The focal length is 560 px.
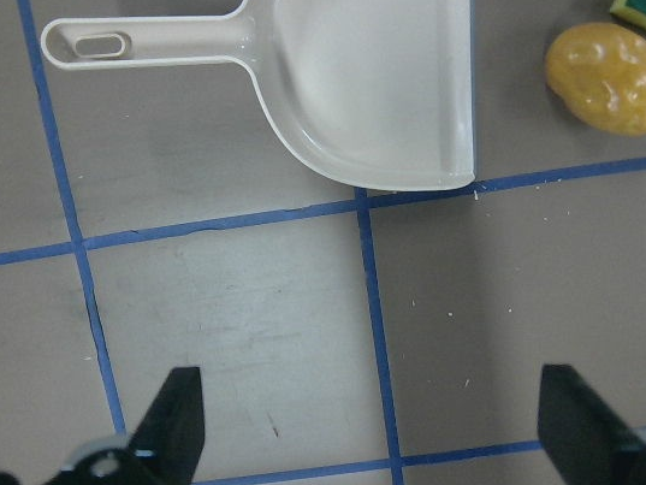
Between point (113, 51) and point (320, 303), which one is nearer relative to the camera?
point (113, 51)

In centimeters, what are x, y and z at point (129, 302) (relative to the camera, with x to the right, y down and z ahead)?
(-16.5, 5.1, 48.3)

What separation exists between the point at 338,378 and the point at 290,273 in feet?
0.337

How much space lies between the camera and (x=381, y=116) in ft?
1.446

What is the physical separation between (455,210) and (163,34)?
0.839 feet

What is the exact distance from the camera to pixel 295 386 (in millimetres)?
496

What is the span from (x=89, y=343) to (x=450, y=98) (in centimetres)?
36.7

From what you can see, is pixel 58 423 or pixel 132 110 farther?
pixel 58 423

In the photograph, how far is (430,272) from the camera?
0.470 m

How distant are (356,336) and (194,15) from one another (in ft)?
0.954

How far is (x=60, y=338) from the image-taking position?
49.3 centimetres

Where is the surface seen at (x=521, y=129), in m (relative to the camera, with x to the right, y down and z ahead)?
(0.157, -0.090, 0.443)

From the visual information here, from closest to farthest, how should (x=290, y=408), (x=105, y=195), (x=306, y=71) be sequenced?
(x=306, y=71), (x=105, y=195), (x=290, y=408)

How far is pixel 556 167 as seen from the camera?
1.472ft

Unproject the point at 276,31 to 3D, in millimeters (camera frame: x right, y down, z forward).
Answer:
(-36, -162, 431)

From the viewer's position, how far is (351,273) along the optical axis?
47.2cm

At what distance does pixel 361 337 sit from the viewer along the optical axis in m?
0.484

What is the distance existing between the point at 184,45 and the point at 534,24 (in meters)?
0.262

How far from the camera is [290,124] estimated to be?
0.442 m

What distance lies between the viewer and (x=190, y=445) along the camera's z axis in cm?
12.9

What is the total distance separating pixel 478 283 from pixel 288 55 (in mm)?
241

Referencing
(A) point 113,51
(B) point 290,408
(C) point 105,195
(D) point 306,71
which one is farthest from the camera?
(B) point 290,408

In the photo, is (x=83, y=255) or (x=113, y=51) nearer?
(x=113, y=51)
